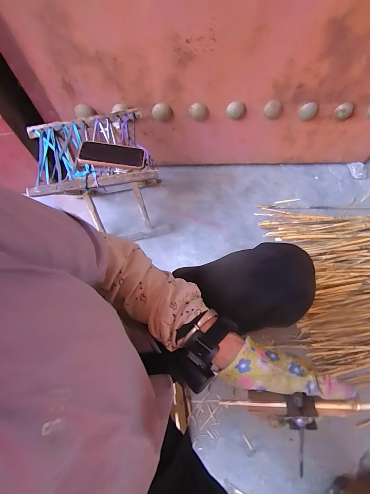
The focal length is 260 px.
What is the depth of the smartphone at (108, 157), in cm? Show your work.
Edges: (79, 152), (146, 159)
Real size across the line of sight ≈ 18.6 cm
Size in the image = √((146 − 79)² + (159 − 152)²) = 67 px
Depth = focal length × real size ÷ size in the image = 260 × 18.6 ÷ 67 = 72.2 cm
